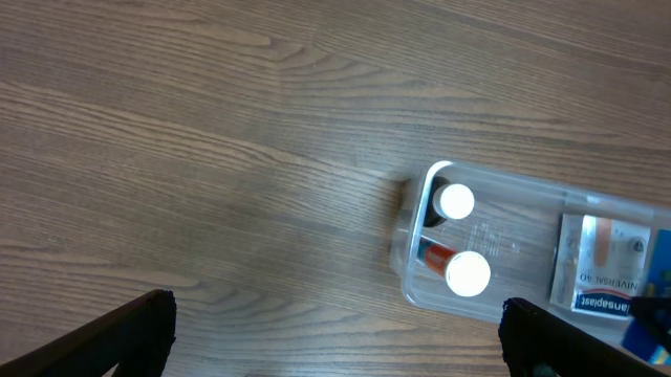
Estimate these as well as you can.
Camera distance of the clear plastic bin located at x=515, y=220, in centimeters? 40.9
